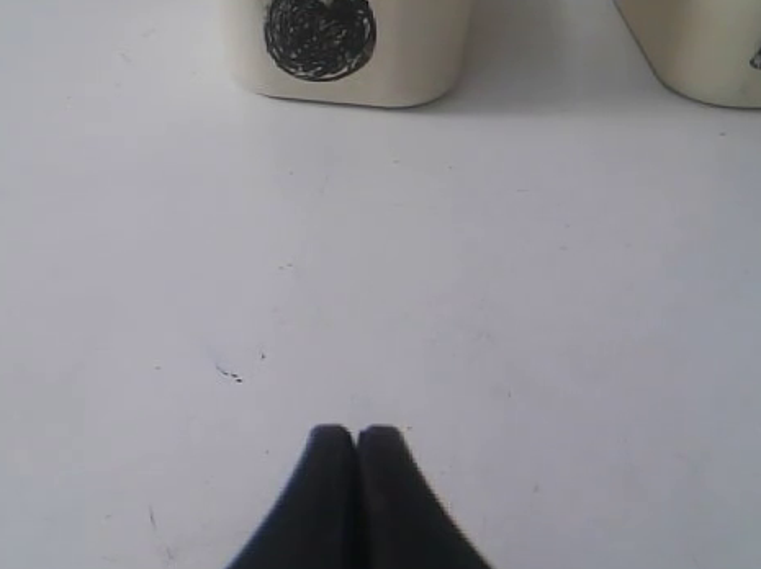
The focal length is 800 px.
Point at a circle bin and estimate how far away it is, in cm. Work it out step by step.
Pixel: (344, 7)
Edge pixels: (218, 9), (470, 9)
Size in the image = 470 − 218 = 252 px
Physical size ≈ 14.9 cm
Depth = focal length × physical size / size in the image = 800 × 14.9 / 252 = 47.3 cm
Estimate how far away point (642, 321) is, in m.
0.360
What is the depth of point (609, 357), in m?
0.341
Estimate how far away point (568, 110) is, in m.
0.512
